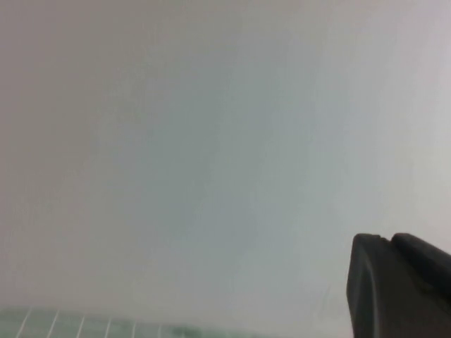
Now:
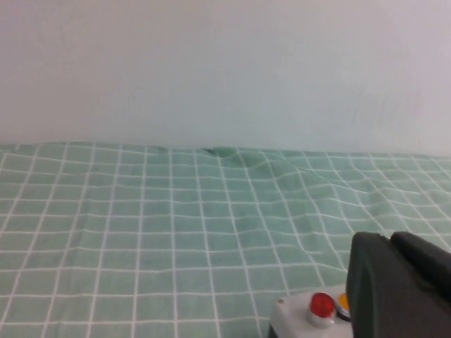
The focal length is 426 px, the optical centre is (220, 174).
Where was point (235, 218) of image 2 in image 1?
out of view
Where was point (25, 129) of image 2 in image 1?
out of view
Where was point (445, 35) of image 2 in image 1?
hidden
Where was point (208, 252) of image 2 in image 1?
out of view
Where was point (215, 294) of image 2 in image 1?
out of view
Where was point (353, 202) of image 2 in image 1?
out of view
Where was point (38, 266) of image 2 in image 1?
out of view
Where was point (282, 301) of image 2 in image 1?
out of view
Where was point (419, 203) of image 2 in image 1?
out of view
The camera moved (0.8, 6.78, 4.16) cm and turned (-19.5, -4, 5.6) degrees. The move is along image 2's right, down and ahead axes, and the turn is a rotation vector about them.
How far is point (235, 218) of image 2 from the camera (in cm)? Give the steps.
Match in image 1: out of view, so can't triangulate
Depth by eye: about 68.3 cm
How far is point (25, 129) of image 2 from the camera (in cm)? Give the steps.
Match in image 1: out of view, so can't triangulate
Depth by eye: about 81.4 cm
